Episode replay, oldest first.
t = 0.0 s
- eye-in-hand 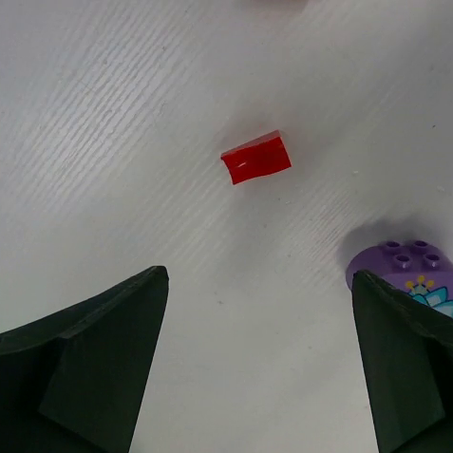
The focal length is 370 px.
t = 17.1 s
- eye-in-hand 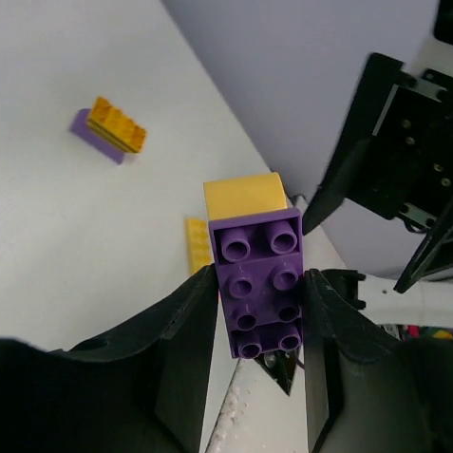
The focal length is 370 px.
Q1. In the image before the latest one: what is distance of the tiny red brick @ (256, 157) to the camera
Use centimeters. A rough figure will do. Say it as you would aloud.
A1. Eighteen centimetres

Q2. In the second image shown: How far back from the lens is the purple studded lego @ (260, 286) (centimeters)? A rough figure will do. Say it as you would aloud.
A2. Thirteen centimetres

